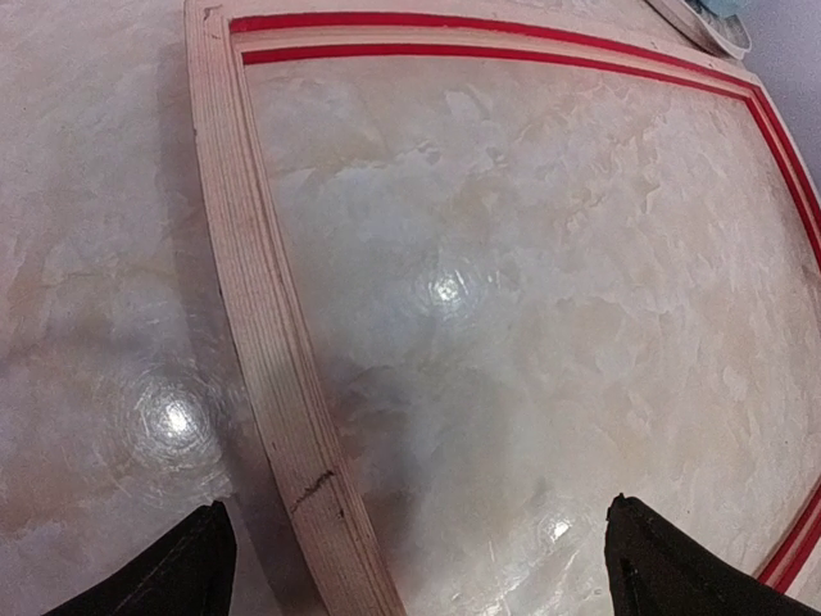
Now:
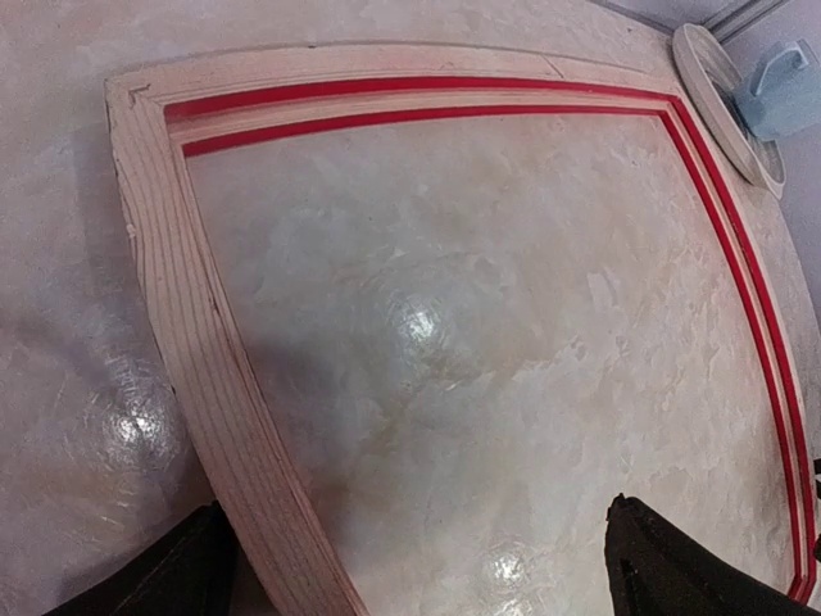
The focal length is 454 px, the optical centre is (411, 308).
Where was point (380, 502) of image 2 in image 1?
[178, 283]
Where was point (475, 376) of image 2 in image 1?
[290, 172]
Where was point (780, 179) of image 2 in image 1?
[745, 46]
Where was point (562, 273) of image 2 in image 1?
[409, 90]
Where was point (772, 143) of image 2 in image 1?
[734, 18]
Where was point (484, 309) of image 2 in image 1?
[305, 118]
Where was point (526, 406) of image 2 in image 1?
[354, 200]
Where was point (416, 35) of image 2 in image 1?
out of view
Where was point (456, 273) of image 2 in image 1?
[277, 92]
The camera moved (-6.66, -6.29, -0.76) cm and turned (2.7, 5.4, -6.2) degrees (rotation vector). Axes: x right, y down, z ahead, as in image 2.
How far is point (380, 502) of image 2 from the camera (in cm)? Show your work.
Same point in image 1: (178, 283)
Lens distortion: too large to triangulate
Depth by eye ≈ 11.7 cm
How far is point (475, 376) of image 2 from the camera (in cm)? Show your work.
Same point in image 1: (290, 172)
Lens distortion: too large to triangulate
Depth by eye ≈ 14.1 cm
